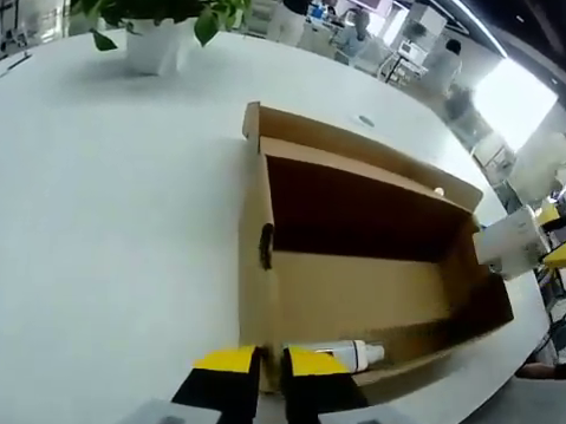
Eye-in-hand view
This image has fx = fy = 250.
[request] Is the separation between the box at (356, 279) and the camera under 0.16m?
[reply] No
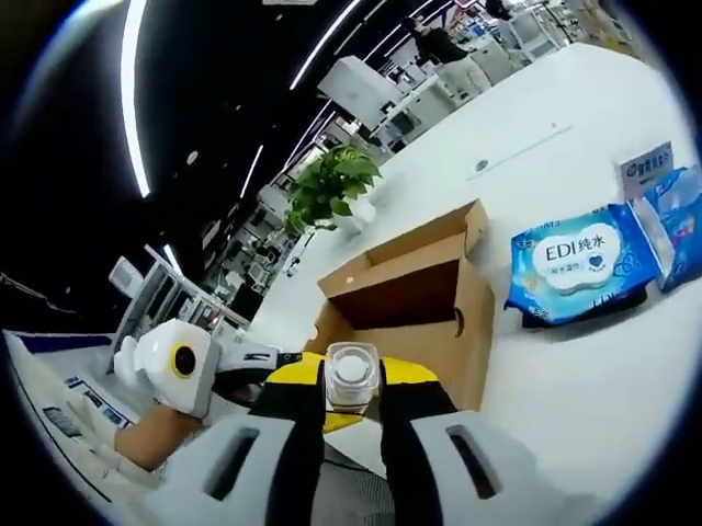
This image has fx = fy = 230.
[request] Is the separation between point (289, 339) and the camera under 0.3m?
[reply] No
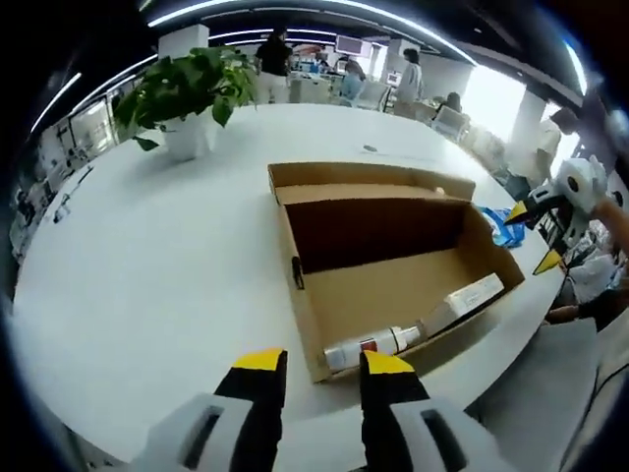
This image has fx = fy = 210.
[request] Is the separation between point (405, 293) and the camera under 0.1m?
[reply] No
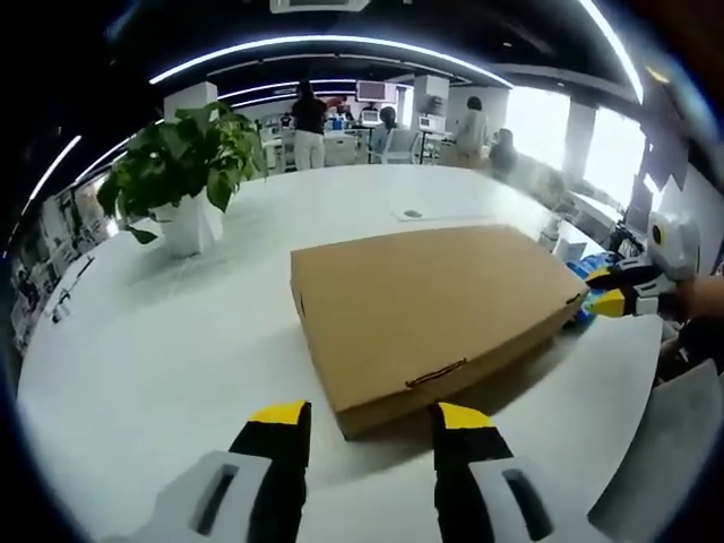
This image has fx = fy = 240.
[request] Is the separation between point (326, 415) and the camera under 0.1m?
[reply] No
